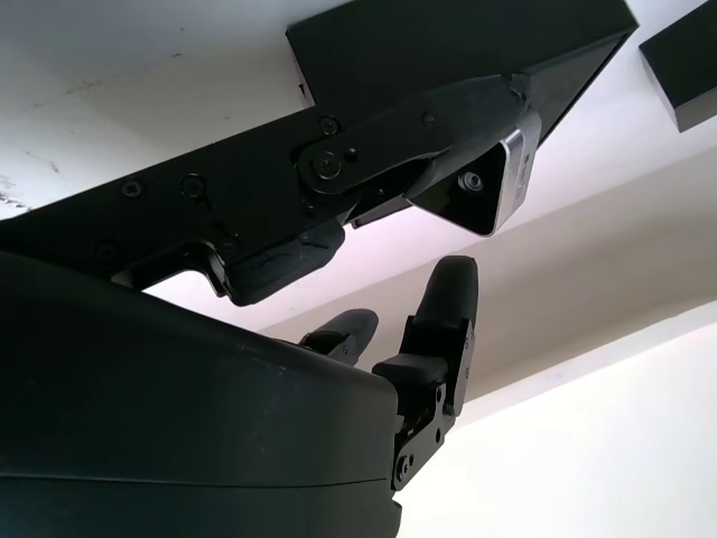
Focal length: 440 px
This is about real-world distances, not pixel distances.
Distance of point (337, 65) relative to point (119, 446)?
99 mm
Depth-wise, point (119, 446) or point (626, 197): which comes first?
point (119, 446)
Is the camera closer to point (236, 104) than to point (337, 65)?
no
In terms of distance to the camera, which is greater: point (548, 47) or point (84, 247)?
point (548, 47)
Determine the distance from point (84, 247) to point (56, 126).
77 mm
